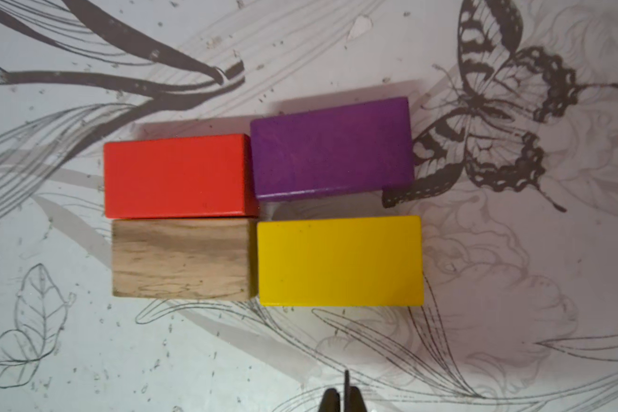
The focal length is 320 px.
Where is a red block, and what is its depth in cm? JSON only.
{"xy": [181, 177], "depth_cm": 12.4}
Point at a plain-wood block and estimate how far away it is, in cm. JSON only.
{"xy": [175, 259], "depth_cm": 12.5}
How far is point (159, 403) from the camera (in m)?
0.144
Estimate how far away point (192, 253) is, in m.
0.124
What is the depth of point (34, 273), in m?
0.153
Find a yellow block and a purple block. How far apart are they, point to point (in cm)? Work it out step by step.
Yellow block: pixel (340, 263), depth ≈ 11.4 cm
Purple block: pixel (343, 149), depth ≈ 11.4 cm
Gap across the image ≈ 3.8 cm
Depth gap = 11.4 - 11.4 = 0.0 cm
Straight-line distance = sqrt(gap across the image^2 + depth gap^2) = sqrt(3.8^2 + 0.0^2) = 3.8 cm
